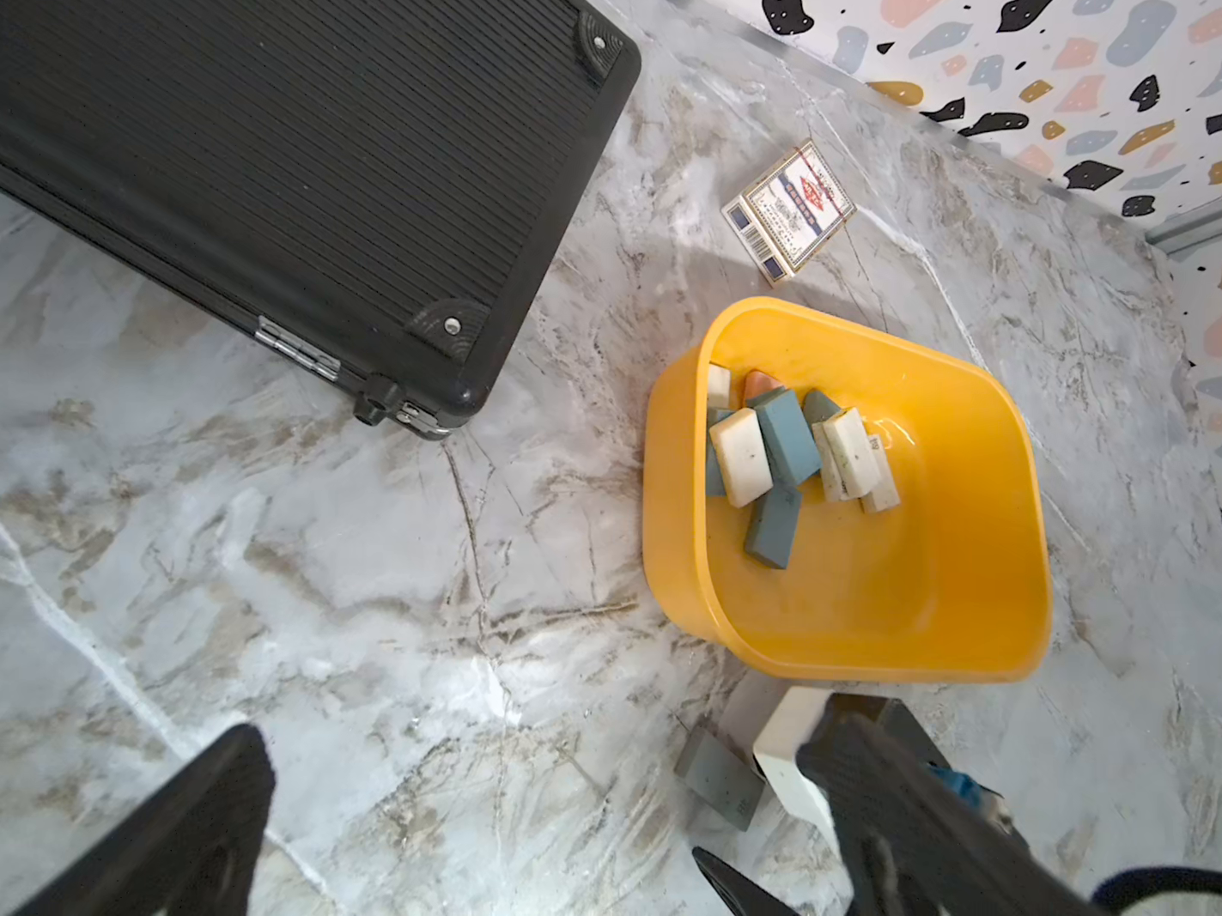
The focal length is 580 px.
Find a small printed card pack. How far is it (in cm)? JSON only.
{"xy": [788, 209], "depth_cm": 36.7}
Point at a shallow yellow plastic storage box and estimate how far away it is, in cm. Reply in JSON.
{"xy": [920, 573], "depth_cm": 37.0}
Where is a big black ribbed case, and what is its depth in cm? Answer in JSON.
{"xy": [198, 118], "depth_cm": 19.7}
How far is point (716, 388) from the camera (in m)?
0.319
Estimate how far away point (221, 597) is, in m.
0.224
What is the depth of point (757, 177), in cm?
38.9
